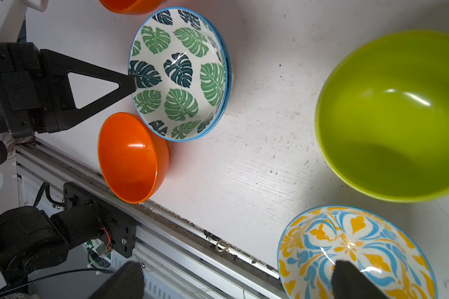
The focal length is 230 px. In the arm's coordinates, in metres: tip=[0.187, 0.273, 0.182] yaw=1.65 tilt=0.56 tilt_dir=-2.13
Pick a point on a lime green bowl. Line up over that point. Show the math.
Lime green bowl: at (414, 106)
Going straight down, the gripper lands at: (309, 173)
Offset right in the image: about 0.083 m
Offset up in the image: about 0.067 m
Image right, in the arm's axes = (cos(yaw), sin(yaw)) = (cos(1.65), sin(1.65)) = (-0.079, 0.997)
Image up, in the arm's axes = (-sin(yaw), cos(yaw)) = (-0.997, -0.079)
Move = offset right * image right + offset up * image up = 0.083 * (-0.079, 0.997) + 0.067 * (-0.997, -0.079) = (-0.073, 0.077) m
New position = tip + move = (0.187, 0.273) + (-0.073, 0.077) = (0.114, 0.350) m
Distance to move = sqrt((-0.073)^2 + 0.077^2) = 0.106 m
Already lined up (within 0.02 m)? 0.106 >= 0.02, so no
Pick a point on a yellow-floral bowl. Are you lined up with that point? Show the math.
Yellow-floral bowl: at (332, 234)
Going straight down, the gripper lands at: (309, 173)
Offset right in the image: about 0.027 m
Offset up in the image: about -0.057 m
Image right, in the arm's axes = (cos(yaw), sin(yaw)) = (cos(1.65), sin(1.65)) = (-0.079, 0.997)
Image up, in the arm's axes = (-sin(yaw), cos(yaw)) = (-0.997, -0.079)
Move = offset right * image right + offset up * image up = 0.027 * (-0.079, 0.997) + (-0.057) * (-0.997, -0.079) = (0.055, 0.031) m
New position = tip + move = (0.187, 0.273) + (0.055, 0.031) = (0.242, 0.304) m
Distance to move = sqrt(0.055^2 + 0.031^2) = 0.063 m
Lined up (within 0.02 m)? 0.063 >= 0.02, so no
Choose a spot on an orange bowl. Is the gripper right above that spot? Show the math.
Orange bowl: at (133, 153)
Going straight down, the gripper lands at: (309, 173)
Offset right in the image: about -0.239 m
Offset up in the image: about 0.003 m
Image right, in the arm's axes = (cos(yaw), sin(yaw)) = (cos(1.65), sin(1.65)) = (-0.079, 0.997)
Image up, in the arm's axes = (-sin(yaw), cos(yaw)) = (-0.997, -0.079)
Move = offset right * image right + offset up * image up = -0.239 * (-0.079, 0.997) + 0.003 * (-0.997, -0.079) = (0.016, -0.239) m
New position = tip + move = (0.187, 0.273) + (0.016, -0.239) = (0.203, 0.034) m
Distance to move = sqrt(0.016^2 + (-0.239)^2) = 0.240 m
Lined up (within 0.02 m)? 0.240 >= 0.02, so no
